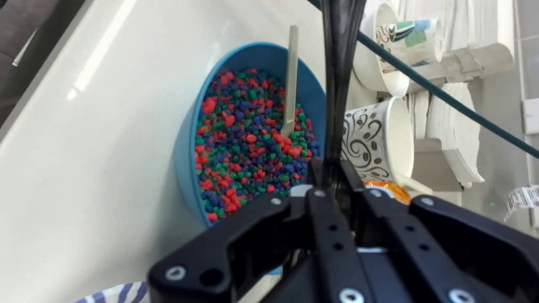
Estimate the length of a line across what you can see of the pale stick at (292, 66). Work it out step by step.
Actual size: about 9.4 cm
Edges: (286, 137), (296, 25)
Size in pixels = sqrt((296 - 286)^2 + (137 - 25)^2) = 112 px
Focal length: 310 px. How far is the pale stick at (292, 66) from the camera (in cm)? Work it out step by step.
Depth = focal length * actual size / size in pixels = 310 * 9.4 / 112 = 26.0 cm
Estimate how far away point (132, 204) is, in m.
0.21
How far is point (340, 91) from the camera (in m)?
0.16
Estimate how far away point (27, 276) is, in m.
0.17
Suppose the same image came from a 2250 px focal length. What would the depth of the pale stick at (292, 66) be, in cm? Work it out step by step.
Depth = focal length * actual size / size in pixels = 2250 * 9.4 / 112 = 188.8 cm
